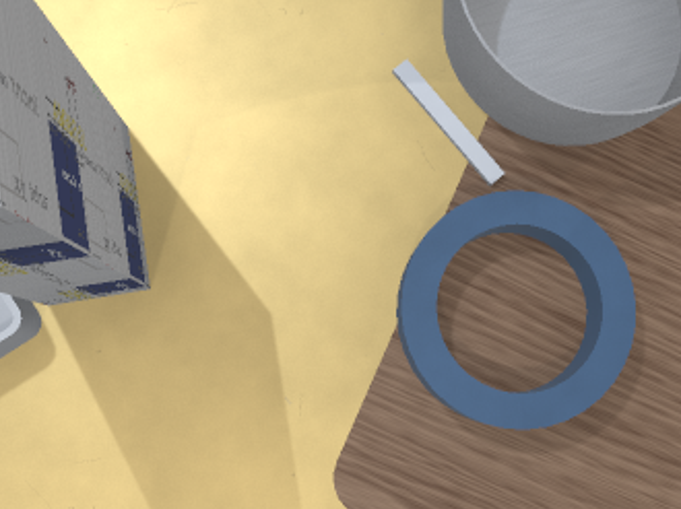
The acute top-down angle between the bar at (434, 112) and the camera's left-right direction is 50 degrees.
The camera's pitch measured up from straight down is 8 degrees.
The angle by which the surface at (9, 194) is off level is 89 degrees.
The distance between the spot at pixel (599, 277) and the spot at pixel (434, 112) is 111mm.
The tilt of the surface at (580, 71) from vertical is 90 degrees.
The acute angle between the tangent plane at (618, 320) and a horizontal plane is 0 degrees.
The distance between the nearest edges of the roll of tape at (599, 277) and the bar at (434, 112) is 8mm.
